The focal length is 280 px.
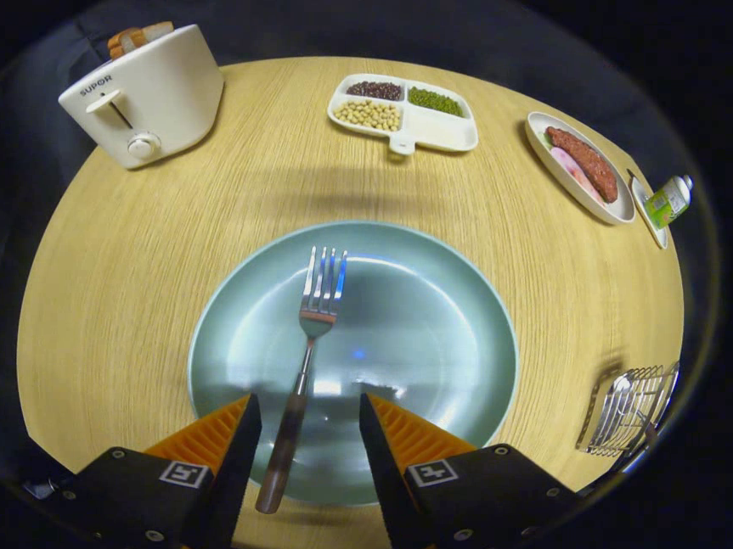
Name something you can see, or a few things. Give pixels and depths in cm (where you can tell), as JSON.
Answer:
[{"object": "metal fork", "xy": [304, 361], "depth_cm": 16.2}, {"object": "wire cutlery holder", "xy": [627, 412]}, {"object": "white toaster", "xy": [147, 98]}, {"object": "small green bottle", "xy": [668, 200]}, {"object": "oval dish", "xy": [580, 170]}, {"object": "pale green plate", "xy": [440, 327], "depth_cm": 18.2}]

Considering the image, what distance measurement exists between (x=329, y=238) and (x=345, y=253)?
0.017 m

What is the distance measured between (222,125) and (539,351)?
1.366 ft

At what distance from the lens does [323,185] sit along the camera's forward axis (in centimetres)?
22.6

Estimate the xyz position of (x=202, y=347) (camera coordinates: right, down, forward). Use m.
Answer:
(-0.098, 0.051, 0.143)

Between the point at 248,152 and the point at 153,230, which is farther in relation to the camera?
the point at 248,152

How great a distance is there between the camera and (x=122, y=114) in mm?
130

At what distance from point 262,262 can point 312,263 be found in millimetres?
34

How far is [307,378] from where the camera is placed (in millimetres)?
158

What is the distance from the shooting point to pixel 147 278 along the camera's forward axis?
180 mm

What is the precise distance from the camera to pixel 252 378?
0.514 feet

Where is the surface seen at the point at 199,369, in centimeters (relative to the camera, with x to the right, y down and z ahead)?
(-10.0, 6.7, 13.8)

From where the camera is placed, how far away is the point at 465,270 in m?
0.176

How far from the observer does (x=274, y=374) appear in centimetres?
16.1

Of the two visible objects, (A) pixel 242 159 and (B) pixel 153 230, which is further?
(A) pixel 242 159

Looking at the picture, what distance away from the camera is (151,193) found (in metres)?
0.209

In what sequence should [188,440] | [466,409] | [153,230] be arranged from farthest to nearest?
[153,230] → [466,409] → [188,440]

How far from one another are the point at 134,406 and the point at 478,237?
330 mm
